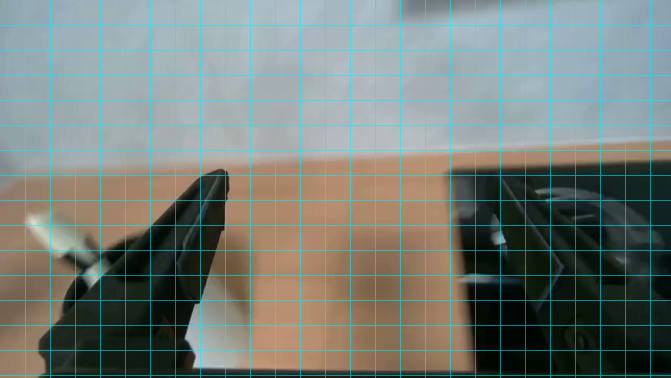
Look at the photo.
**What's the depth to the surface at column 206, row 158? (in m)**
The camera is 0.951m from the surface at column 206, row 158.

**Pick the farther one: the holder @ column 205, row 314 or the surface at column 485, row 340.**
The surface at column 485, row 340 is further away.

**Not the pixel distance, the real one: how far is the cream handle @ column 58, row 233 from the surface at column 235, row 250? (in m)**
It comes to 0.412m.

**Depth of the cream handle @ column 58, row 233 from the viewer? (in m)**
0.327m from the camera.

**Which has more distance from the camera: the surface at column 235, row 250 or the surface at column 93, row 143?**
The surface at column 93, row 143, I'd say.

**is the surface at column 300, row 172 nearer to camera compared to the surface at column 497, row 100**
no

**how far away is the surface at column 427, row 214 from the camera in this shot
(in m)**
About 0.707m.

